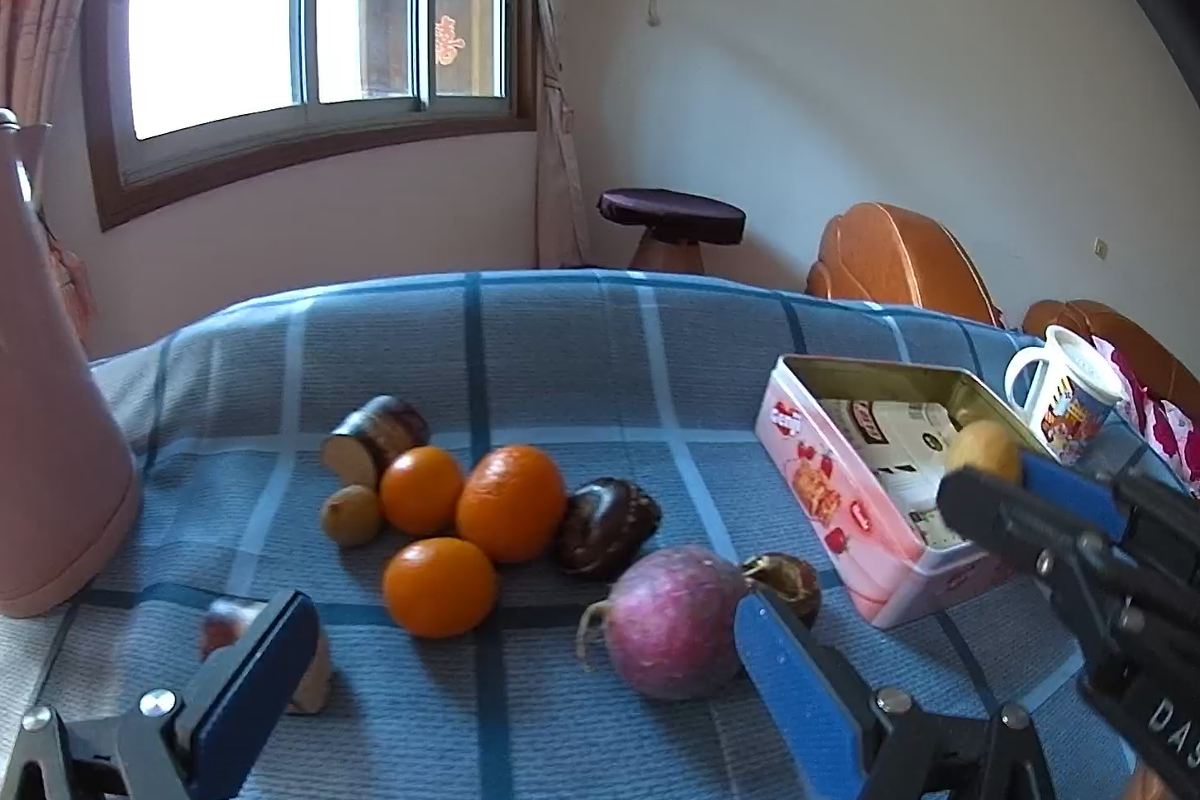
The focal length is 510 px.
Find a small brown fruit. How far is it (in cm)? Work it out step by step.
Location: (351, 514)
Edge pixels: (338, 491), (365, 544)
Size in pixels = sqrt((365 - 338)^2 + (544 - 491)^2) = 59 px
Physical size ≈ 2.5 cm
Distance = focal length * physical size / size in pixels = 510 * 2.5 / 59 = 21.6 cm
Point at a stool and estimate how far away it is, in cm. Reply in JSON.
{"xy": [671, 218], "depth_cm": 170.5}
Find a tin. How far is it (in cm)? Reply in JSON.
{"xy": [828, 480], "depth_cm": 20.6}
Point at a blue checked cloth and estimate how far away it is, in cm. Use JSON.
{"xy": [540, 776], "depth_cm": 13.3}
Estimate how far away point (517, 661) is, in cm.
16.8
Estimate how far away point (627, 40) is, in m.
1.758
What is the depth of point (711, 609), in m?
0.134
